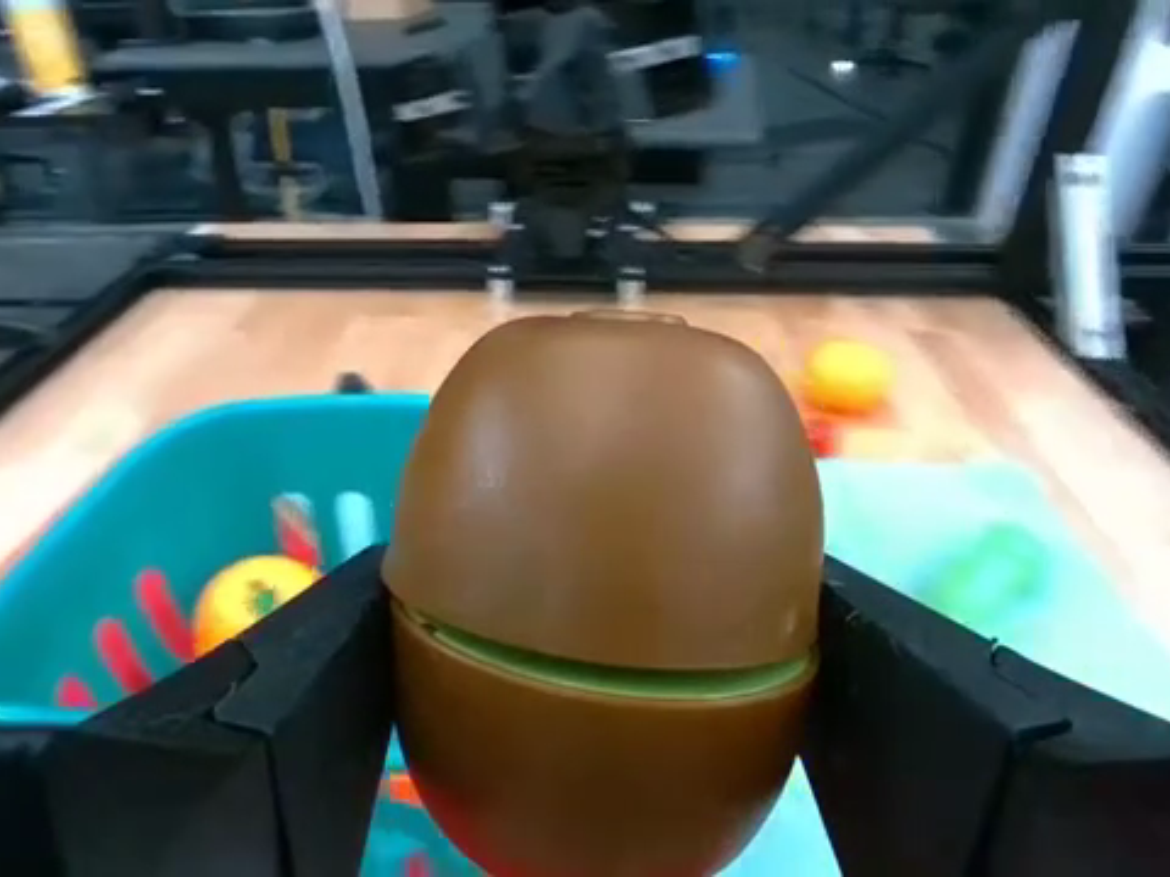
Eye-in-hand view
From this photo, how wide is the brown egg-shaped fruit at 608,515 in inches?
About 1.8 in

If I drew a straight line from the brown egg-shaped fruit at 608,515 to the yellow lemon at 259,583, how long would it be in inches?
About 10.1 in

